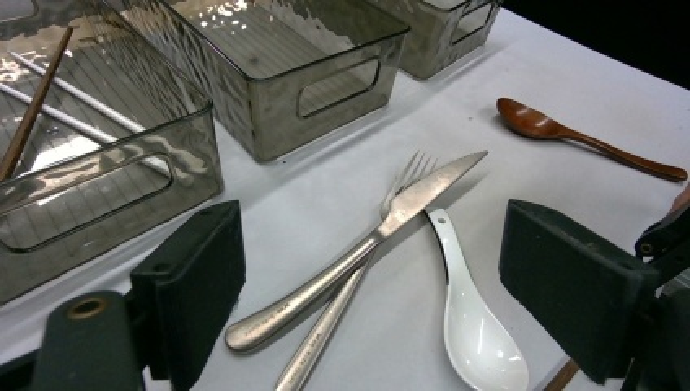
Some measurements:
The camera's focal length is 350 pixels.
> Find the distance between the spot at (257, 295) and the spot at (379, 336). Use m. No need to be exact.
0.08 m
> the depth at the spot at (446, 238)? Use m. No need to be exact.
0.24 m
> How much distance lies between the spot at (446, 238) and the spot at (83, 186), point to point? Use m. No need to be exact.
0.25 m
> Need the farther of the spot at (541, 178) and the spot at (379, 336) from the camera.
the spot at (541, 178)
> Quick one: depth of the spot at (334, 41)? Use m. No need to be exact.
0.37 m
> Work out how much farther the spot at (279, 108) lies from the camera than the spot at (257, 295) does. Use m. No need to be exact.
0.03 m
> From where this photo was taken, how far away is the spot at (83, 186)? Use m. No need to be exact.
0.24 m
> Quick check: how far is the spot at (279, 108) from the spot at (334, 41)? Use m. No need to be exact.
0.16 m
